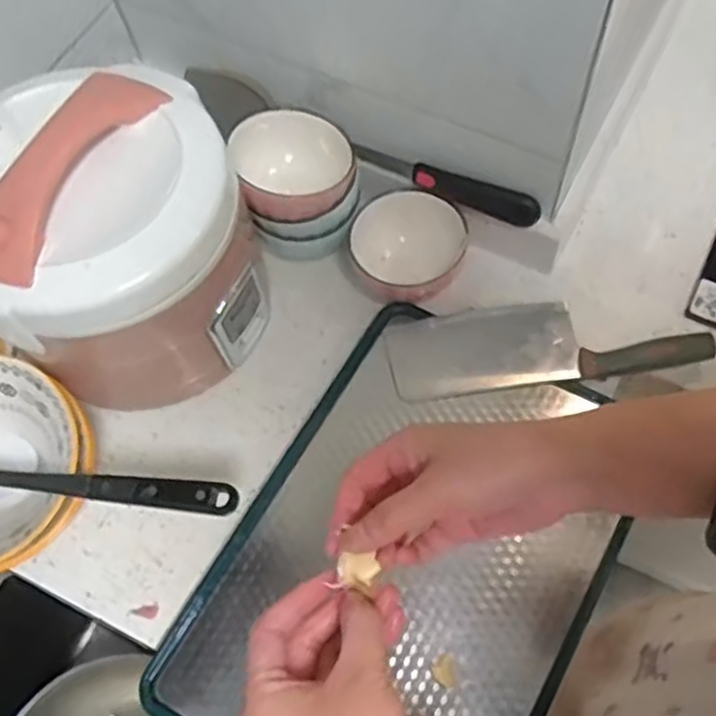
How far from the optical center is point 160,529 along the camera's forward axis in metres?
0.65

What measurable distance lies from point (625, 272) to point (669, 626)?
369 millimetres

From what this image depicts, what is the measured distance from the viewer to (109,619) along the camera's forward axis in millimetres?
624

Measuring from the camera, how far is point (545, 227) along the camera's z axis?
700mm

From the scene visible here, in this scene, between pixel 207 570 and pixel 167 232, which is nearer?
pixel 167 232

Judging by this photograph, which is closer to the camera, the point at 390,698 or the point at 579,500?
the point at 390,698

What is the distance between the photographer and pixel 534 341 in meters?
0.69

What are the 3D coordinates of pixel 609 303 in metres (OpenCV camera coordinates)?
(0.257, -0.054, 0.734)

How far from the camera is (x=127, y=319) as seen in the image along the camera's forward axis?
1.788ft

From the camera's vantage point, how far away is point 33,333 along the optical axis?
54.5 cm

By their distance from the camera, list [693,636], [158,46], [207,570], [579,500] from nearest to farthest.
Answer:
[579,500]
[693,636]
[207,570]
[158,46]

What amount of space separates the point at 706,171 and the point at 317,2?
45.2 cm

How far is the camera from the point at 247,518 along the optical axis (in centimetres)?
63.6

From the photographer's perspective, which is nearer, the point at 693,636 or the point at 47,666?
the point at 693,636

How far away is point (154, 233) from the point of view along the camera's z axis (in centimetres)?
52.7

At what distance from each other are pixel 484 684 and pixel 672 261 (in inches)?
18.59

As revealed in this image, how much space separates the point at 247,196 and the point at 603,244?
366mm

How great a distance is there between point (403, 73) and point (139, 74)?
0.714 feet

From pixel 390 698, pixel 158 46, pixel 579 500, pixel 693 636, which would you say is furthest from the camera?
pixel 158 46

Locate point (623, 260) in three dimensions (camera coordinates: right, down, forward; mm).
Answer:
(277, -100, 754)

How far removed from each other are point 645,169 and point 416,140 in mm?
272

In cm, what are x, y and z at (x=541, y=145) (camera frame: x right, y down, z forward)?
(15.8, -18.0, 63.4)

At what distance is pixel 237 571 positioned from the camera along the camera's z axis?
61.6 centimetres
